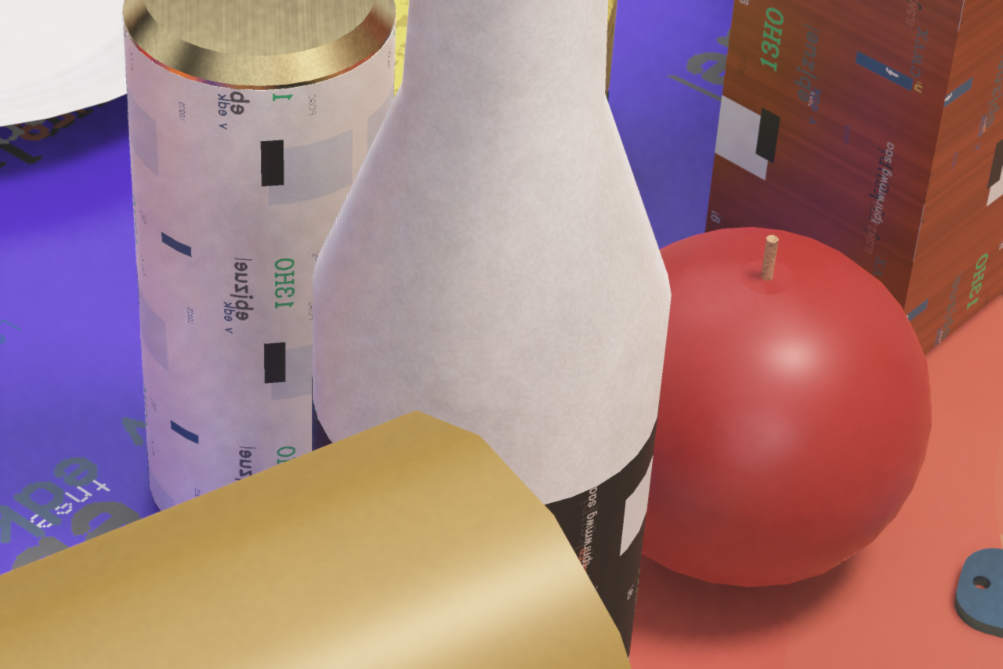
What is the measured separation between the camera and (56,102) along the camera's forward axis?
66.5 cm

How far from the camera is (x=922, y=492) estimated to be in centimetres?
59.9

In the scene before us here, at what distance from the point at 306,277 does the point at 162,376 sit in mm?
47

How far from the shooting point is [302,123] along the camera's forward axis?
19.33 inches

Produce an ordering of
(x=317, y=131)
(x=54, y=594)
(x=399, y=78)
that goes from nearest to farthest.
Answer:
(x=54, y=594), (x=317, y=131), (x=399, y=78)

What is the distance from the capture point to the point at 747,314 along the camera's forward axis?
1.746 feet

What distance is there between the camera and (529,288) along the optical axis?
402mm

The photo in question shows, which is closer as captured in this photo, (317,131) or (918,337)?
(317,131)

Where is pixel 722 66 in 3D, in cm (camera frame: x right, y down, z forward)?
(6.2, -7.5, 72.4)

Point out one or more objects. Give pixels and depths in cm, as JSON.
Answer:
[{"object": "can", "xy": [240, 215], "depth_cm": 50.3}]

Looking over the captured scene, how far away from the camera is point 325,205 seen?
1.662 ft

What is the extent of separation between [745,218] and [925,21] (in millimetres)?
86

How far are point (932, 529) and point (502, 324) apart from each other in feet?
0.70

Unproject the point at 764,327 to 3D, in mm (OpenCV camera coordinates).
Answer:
(54, -2, 530)

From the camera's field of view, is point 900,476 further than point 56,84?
No

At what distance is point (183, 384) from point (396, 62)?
14.0 cm

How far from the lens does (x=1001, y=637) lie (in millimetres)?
565

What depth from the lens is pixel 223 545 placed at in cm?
21.5
